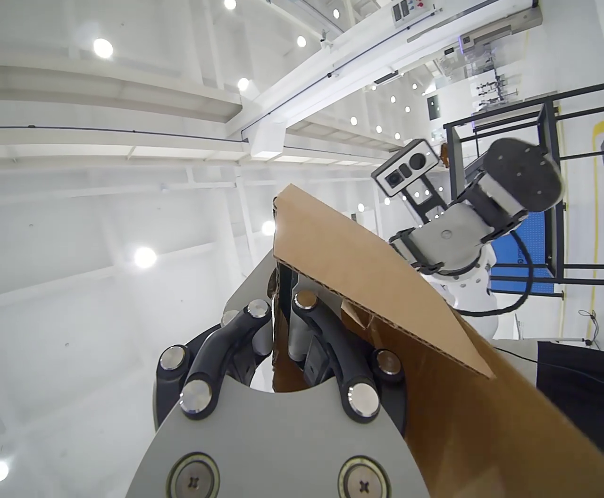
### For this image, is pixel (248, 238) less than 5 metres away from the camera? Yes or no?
Yes.

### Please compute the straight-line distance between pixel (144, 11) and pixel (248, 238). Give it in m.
3.37

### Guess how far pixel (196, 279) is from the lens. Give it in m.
3.28

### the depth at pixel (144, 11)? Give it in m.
2.72

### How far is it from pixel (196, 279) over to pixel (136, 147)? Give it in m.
1.85

